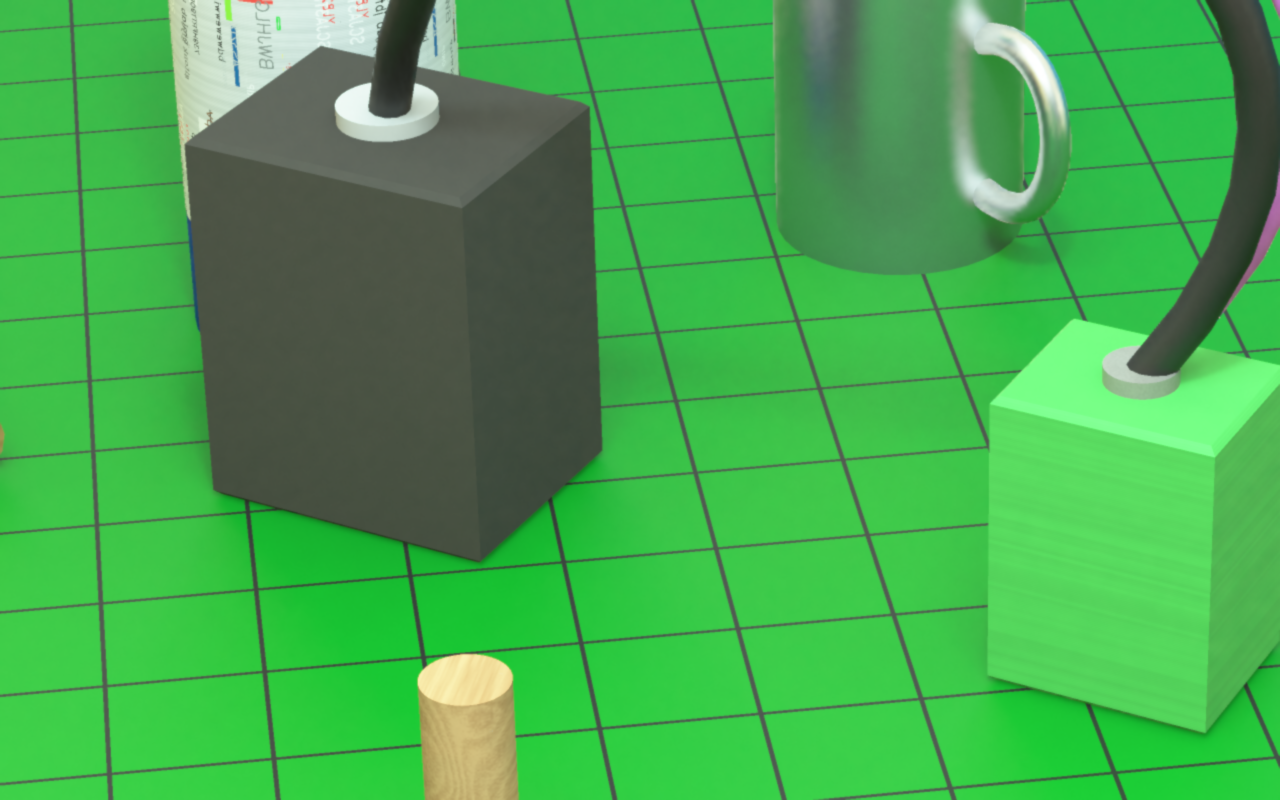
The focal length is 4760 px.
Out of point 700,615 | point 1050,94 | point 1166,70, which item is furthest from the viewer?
point 1166,70

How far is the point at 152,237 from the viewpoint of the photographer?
5.153ft

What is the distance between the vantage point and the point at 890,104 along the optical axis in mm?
1503

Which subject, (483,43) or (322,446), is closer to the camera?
(322,446)

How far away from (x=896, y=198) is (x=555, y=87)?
187 millimetres

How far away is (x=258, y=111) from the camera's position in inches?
54.23

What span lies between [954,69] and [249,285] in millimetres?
255

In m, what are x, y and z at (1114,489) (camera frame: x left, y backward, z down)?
(-0.126, -1.269, 0.024)

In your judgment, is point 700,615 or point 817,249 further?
point 817,249

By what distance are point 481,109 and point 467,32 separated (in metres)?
0.33

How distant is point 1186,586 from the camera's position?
4.173ft

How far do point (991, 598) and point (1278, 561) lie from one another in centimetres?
8.1

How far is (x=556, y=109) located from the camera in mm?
1373

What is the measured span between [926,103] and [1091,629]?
0.26 meters

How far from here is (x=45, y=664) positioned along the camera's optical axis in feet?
4.40

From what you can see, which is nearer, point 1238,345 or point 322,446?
point 322,446

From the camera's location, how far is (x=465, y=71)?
1675 millimetres

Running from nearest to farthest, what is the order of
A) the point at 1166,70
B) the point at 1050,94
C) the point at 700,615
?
the point at 700,615
the point at 1050,94
the point at 1166,70

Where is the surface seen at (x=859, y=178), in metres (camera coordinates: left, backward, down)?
(-0.070, -1.518, -0.071)

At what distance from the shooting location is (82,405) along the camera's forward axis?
147.2 cm

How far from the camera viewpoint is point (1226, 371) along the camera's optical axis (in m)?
1.28

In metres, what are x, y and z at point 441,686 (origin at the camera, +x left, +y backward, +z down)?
(0.048, -1.163, 0.070)

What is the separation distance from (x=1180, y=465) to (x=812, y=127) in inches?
11.71
